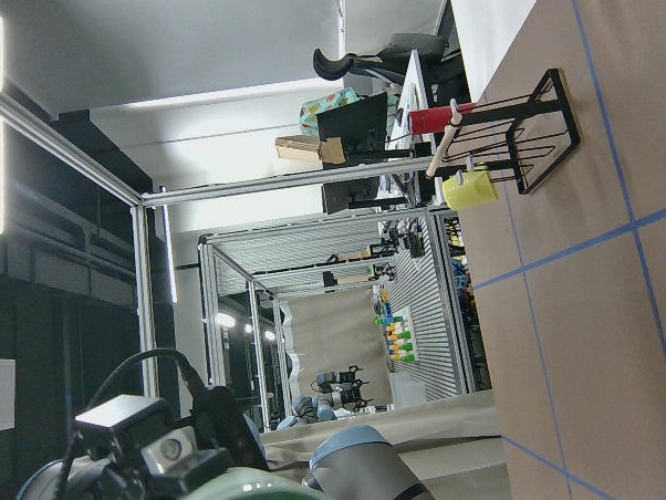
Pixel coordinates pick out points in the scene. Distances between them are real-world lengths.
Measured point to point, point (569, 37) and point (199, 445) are 29 inches apart.
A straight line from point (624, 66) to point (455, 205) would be 14 inches long.
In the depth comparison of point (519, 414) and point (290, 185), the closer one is point (519, 414).
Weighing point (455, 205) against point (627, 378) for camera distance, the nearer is point (627, 378).
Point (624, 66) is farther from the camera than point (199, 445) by 9 inches.
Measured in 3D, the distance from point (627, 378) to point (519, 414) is 21 inches.
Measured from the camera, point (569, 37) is 29 inches away.
